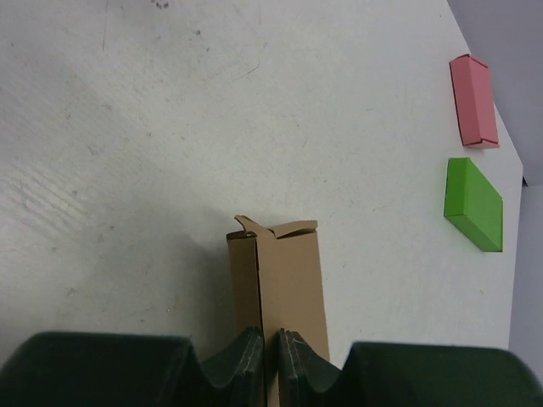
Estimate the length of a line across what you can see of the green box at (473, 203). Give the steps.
True size ≈ 10.8 cm
Endpoints: (473, 164), (473, 243)
Size in the image = 243 - 164 = 79 px
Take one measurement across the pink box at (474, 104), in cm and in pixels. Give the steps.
True size ≈ 13.3 cm
Endpoints: (467, 54), (480, 146)
Size in the image = sqrt((480 - 467)^2 + (146 - 54)^2) = 93 px
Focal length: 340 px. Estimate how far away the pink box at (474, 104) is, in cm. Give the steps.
Depth = focal length * true size / size in the image = 340 * 13.3 / 93 = 48.6 cm
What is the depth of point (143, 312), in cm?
16.8
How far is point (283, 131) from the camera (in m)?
0.247
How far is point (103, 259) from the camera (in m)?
0.160
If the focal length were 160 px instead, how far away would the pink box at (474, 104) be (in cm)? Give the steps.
Depth = focal length * true size / size in the image = 160 * 13.3 / 93 = 22.9 cm
